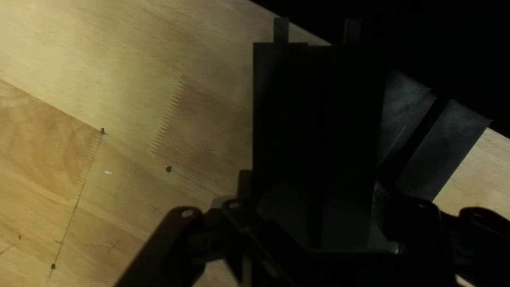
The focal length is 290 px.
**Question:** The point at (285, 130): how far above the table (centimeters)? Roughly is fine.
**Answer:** 9

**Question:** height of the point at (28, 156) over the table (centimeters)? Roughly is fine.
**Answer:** 0

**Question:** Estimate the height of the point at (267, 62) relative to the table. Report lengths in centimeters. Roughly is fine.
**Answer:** 9

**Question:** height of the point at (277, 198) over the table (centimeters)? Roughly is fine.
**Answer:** 9

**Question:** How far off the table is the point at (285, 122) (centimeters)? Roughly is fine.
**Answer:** 9

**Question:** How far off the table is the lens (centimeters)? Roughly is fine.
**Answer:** 23

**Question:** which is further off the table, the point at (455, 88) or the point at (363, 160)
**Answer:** point at (363, 160)

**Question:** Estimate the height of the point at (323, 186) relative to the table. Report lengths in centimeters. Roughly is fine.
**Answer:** 8

